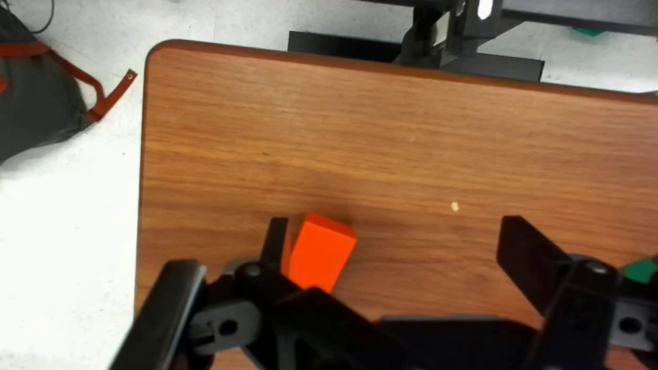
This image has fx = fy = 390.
true distance the point at (x=120, y=269) to the dark bag @ (x=35, y=112) (mm) ... 424
the dark bag @ (x=35, y=112) depth (from camera) (mm) ... 855
the point at (x=113, y=270) depth value (mm) ... 1019
measured depth of the point at (x=76, y=111) (mm) ... 934
range the point at (x=113, y=270) to the point at (x=376, y=84) (mm) ... 1030
more distant of the point at (x=120, y=269) / the point at (x=537, y=304) ... point at (x=120, y=269)
distance camera to the point at (x=376, y=84) (mm) ... 223
